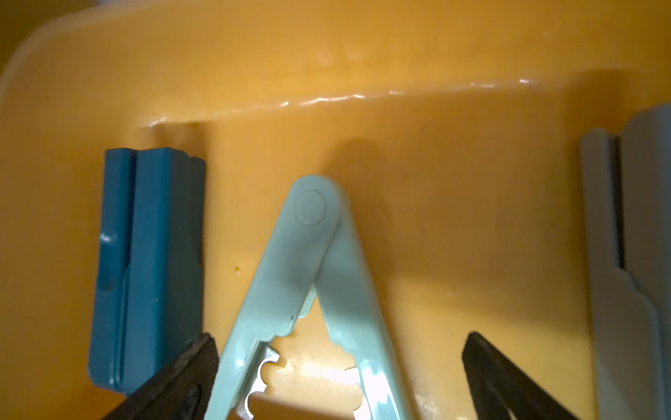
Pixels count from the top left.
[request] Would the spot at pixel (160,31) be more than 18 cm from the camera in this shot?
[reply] No
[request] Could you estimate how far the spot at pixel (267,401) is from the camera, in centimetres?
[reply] 15.7
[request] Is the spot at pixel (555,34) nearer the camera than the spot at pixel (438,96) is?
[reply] Yes
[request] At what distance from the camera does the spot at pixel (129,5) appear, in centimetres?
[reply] 11.5
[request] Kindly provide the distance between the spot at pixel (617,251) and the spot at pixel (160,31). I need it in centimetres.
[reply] 22.8
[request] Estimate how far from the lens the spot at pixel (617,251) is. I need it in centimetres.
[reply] 10.2
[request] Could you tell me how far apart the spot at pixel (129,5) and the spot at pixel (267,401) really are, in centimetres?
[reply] 20.9
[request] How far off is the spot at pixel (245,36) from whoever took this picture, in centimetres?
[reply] 12.2
